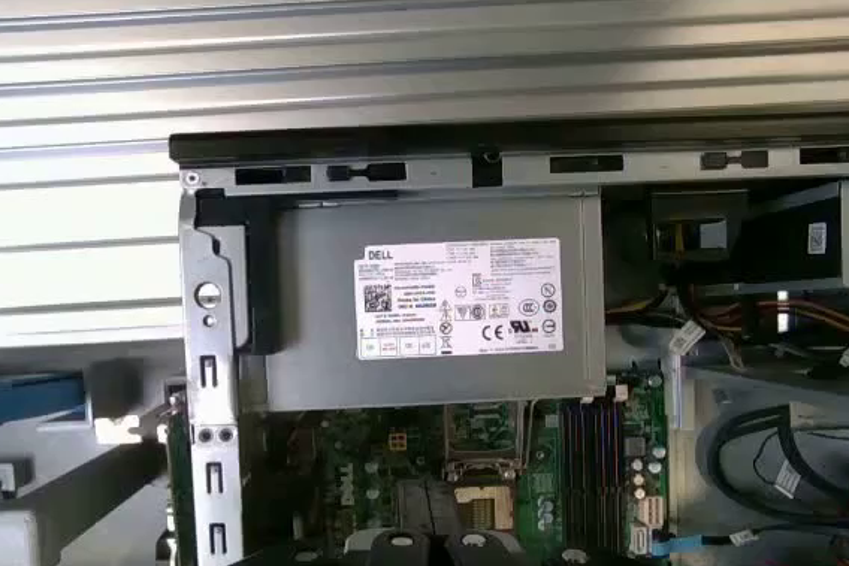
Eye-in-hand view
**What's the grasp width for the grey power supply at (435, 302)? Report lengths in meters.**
It's about 0.077 m across.

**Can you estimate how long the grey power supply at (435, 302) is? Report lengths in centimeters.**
It comes to about 12.2 cm.

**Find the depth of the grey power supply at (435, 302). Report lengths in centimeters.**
The depth is 22.3 cm.

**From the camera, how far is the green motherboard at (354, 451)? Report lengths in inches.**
The camera is 14.5 in from the green motherboard at (354, 451).

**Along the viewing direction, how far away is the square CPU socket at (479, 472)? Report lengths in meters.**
I'd say 0.371 m.

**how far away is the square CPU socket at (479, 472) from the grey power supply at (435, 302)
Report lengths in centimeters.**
Just about 18.2 cm.

